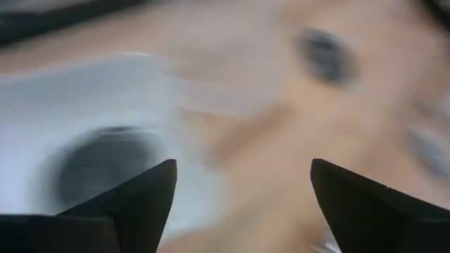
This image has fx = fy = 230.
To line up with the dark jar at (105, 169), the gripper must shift left.
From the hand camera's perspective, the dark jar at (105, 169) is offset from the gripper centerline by 5 cm down.
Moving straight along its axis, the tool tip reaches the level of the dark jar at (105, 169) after 9 cm.
